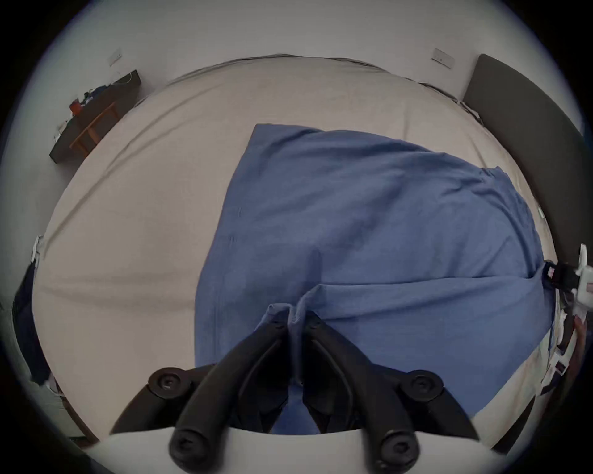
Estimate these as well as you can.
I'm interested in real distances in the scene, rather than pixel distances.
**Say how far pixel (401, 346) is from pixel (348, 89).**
506 millimetres

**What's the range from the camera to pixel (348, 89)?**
322 millimetres

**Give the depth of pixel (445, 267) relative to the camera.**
124 millimetres

